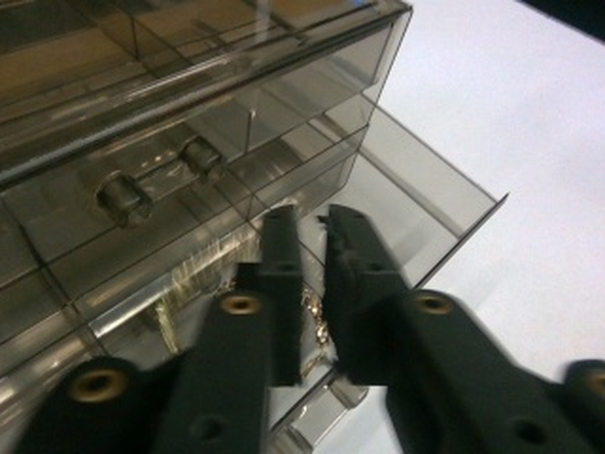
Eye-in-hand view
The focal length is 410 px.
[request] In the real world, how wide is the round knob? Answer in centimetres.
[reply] Around 1.4 cm
